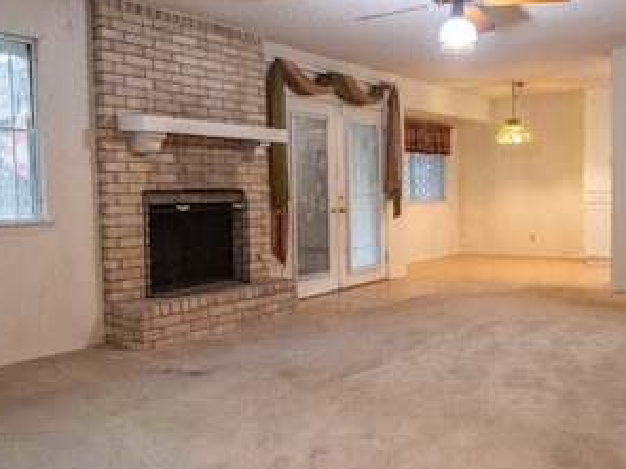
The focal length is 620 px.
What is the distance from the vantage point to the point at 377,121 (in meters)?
7.22

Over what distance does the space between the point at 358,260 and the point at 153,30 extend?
3.31m

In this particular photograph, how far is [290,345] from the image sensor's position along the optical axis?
450cm

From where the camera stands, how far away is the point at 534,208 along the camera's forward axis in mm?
9186

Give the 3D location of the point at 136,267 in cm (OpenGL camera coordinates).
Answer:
(-128, -24, -495)

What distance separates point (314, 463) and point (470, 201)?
26.0 ft

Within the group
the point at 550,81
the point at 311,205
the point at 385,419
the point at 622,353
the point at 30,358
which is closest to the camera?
the point at 385,419

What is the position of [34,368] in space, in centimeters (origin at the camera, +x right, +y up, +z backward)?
(-171, -84, -427)

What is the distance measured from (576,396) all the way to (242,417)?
1.71 m

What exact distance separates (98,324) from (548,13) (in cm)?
416

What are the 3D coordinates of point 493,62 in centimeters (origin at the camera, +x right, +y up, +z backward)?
(199, 189, -654)

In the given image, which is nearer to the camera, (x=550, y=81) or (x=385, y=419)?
(x=385, y=419)

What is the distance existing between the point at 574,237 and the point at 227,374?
263 inches

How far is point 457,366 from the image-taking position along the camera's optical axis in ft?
12.3

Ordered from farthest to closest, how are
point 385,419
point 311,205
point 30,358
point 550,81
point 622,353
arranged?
1. point 550,81
2. point 311,205
3. point 30,358
4. point 622,353
5. point 385,419

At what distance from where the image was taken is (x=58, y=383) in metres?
3.91

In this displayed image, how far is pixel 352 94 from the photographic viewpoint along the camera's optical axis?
653cm

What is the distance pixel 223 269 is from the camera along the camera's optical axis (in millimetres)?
5699

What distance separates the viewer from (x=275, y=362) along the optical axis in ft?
13.4

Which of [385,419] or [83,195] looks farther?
[83,195]

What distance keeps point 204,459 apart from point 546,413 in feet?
5.22

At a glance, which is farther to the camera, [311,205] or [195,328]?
[311,205]

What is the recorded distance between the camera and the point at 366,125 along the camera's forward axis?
7.12 m
